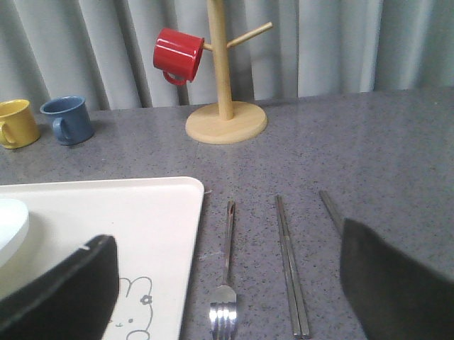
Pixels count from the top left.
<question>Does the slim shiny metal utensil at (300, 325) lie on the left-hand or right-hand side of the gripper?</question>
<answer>Right.</answer>
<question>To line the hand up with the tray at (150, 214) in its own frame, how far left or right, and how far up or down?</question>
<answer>Left: 99 mm; down: 148 mm.</answer>
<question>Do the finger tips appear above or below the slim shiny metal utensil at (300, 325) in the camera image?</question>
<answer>Above.</answer>
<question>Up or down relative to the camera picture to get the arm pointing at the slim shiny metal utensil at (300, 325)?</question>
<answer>Down.</answer>
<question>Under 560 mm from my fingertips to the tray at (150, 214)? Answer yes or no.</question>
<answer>Yes.</answer>
